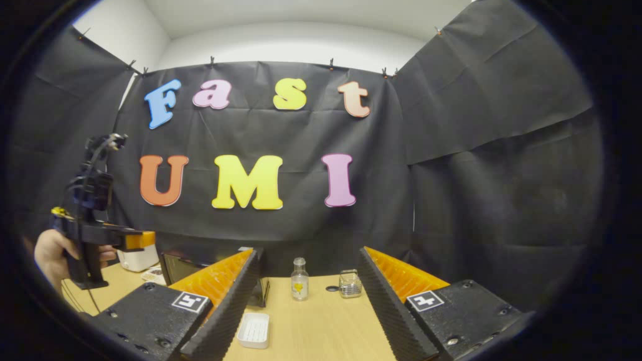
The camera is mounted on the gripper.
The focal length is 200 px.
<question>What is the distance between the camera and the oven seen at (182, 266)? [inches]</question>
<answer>approx. 20.4 in</answer>
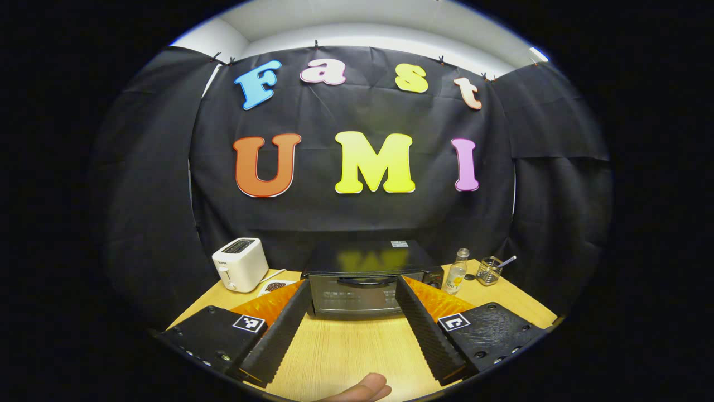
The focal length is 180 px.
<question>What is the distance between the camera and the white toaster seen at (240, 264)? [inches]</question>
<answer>approx. 16.6 in</answer>
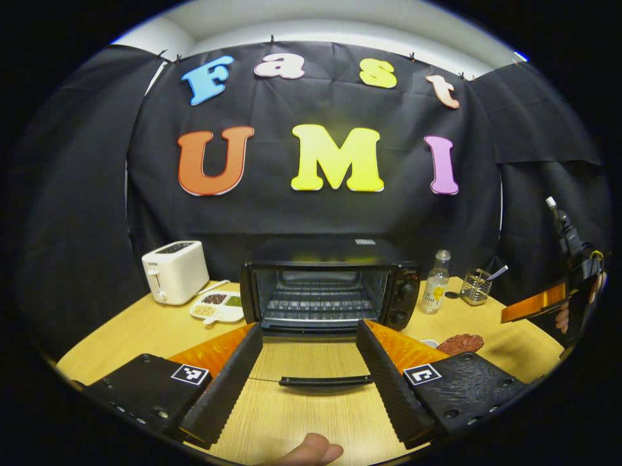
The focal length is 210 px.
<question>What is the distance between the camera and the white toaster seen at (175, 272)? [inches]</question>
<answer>approx. 17.0 in</answer>
